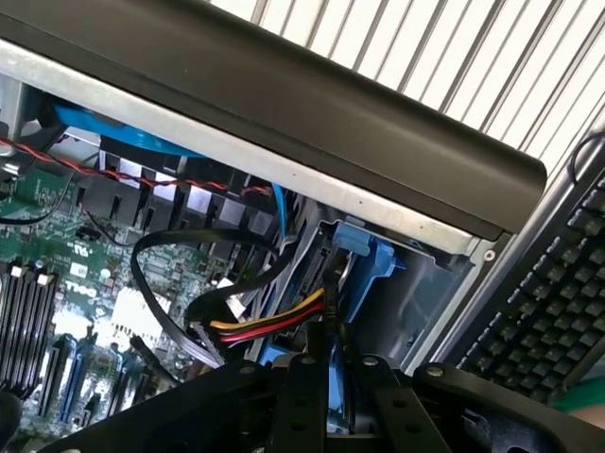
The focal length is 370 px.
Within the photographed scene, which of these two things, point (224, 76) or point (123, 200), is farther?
point (123, 200)

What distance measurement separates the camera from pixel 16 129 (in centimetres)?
13.8

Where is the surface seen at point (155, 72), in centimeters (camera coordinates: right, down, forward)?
(-5.0, -5.4, 12.6)

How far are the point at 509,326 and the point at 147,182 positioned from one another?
1.065ft

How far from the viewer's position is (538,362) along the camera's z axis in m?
0.354

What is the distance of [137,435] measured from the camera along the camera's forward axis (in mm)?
75

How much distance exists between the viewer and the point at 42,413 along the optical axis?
1.212 feet

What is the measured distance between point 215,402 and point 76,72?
0.386 feet

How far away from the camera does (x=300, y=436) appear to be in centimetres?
7.2

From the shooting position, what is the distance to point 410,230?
0.151 meters

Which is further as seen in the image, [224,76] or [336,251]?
[336,251]

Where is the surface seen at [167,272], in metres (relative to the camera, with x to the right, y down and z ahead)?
(-0.116, 0.036, 0.321)

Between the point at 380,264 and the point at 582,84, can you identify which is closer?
the point at 380,264

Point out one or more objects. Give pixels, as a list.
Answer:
- looped black cable [145, 282]

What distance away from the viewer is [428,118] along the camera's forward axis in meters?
0.140

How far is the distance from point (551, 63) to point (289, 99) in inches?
10.62

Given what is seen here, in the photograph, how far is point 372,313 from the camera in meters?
0.239

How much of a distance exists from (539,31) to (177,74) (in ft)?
0.950
